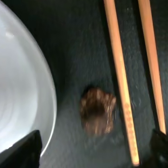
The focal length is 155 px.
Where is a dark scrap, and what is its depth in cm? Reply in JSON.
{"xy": [98, 112], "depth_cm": 14.0}
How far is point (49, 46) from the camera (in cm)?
12.6
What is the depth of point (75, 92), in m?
0.139
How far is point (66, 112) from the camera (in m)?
0.146
